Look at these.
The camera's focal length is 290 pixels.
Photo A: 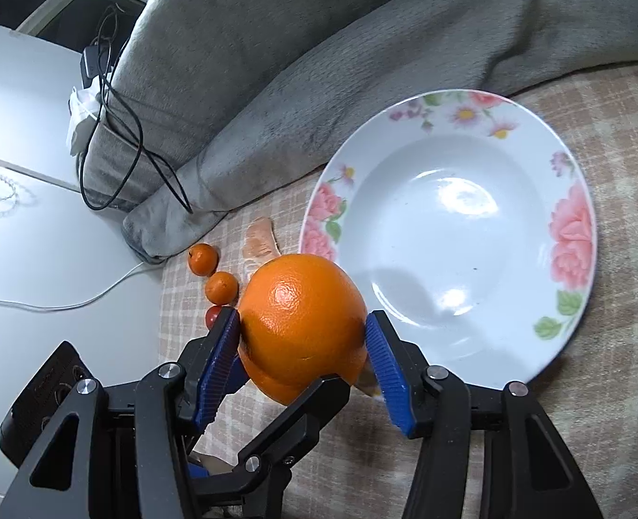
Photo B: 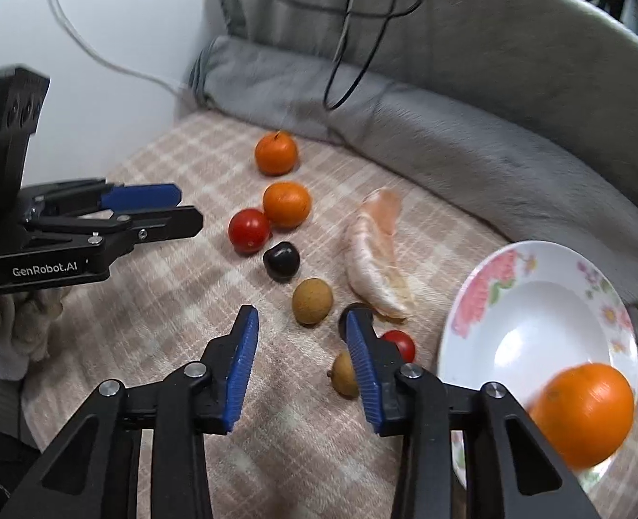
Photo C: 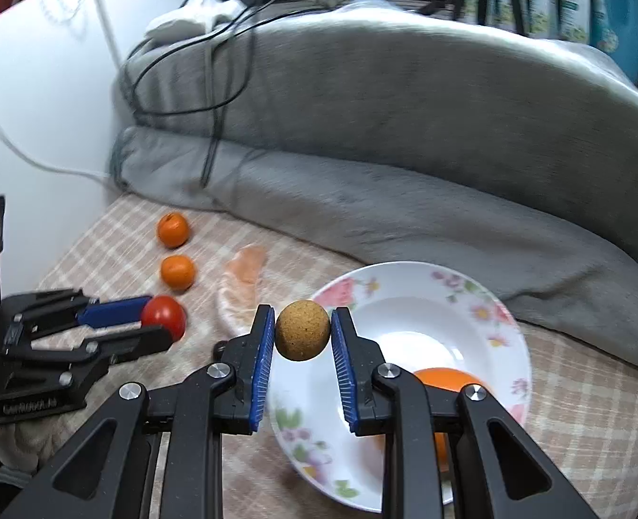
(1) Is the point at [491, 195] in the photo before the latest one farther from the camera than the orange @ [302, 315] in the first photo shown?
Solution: Yep
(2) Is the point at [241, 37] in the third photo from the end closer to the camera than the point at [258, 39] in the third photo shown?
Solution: Yep
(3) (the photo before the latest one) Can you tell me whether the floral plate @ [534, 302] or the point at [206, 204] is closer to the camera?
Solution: The floral plate @ [534, 302]
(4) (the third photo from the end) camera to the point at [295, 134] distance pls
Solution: Around 0.213m
